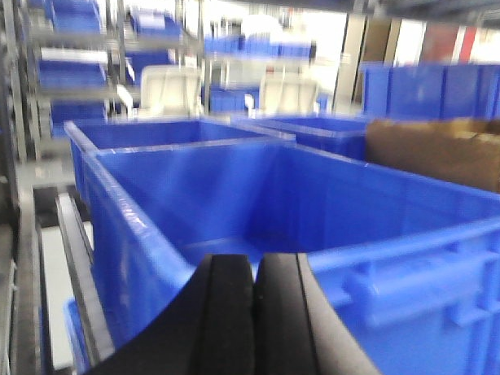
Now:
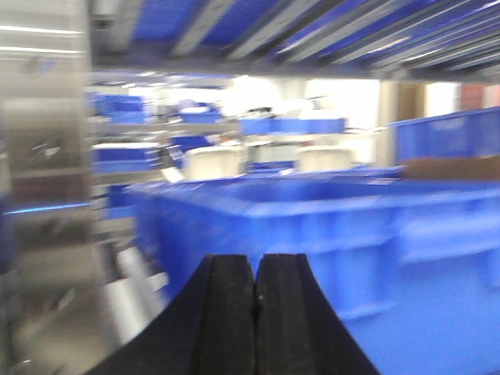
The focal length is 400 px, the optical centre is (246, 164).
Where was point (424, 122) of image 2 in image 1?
[396, 71]
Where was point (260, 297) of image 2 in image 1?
on the gripper
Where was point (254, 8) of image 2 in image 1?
out of view
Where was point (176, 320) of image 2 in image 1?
on the gripper
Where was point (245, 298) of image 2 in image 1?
on the gripper
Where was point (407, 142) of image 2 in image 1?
[374, 88]
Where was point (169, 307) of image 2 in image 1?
on the gripper
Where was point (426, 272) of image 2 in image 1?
[386, 326]
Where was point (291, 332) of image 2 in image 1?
on the gripper
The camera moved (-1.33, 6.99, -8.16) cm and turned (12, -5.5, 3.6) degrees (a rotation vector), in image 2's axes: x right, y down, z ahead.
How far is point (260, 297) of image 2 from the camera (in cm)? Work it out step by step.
Match in image 1: it moves with the camera, so can't triangulate
Depth ≈ 9.2 cm
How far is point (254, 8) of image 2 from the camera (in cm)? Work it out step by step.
Match in image 1: out of view, so can't triangulate
Depth ≈ 81.8 cm
